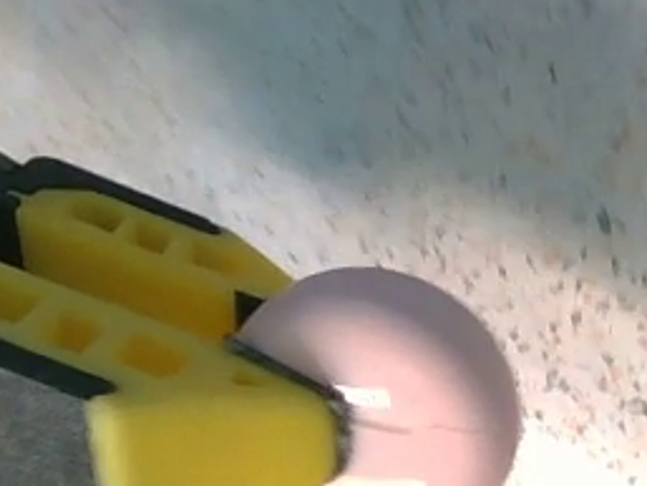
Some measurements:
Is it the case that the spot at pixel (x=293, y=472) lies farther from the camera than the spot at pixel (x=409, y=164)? Nope.
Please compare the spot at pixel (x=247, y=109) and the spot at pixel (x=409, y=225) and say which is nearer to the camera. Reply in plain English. It looks like the spot at pixel (x=409, y=225) is nearer.
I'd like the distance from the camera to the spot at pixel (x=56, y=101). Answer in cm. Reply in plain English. The camera is 35.5 cm from the spot at pixel (x=56, y=101).
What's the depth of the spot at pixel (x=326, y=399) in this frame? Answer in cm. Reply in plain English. 15.0 cm or so.
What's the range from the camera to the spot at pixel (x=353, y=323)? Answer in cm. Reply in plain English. Roughly 14.7 cm.
